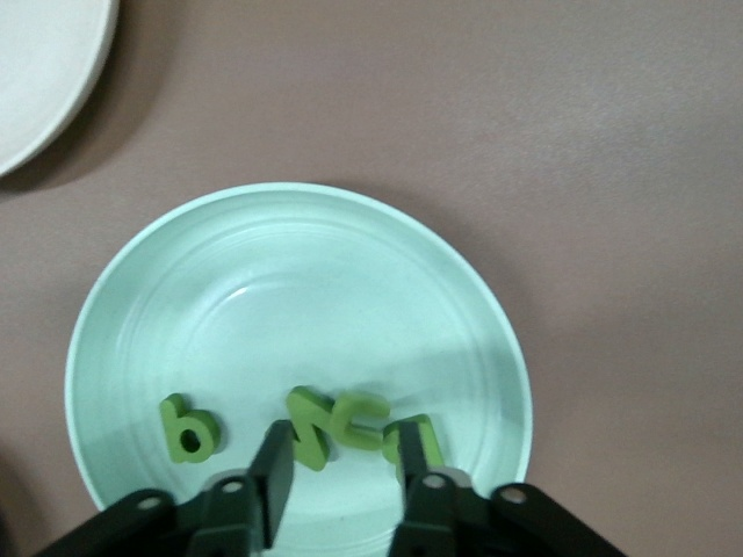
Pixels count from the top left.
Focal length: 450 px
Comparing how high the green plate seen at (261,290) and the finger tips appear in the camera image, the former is higher.
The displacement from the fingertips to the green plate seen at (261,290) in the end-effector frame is 3.9 centimeters to the left, 5.0 centimeters up and 4.4 centimeters forward.
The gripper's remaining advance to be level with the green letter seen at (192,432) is 5.0 centimeters.
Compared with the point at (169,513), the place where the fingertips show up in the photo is higher.
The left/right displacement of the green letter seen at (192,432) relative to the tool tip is 7.6 centimeters to the left.
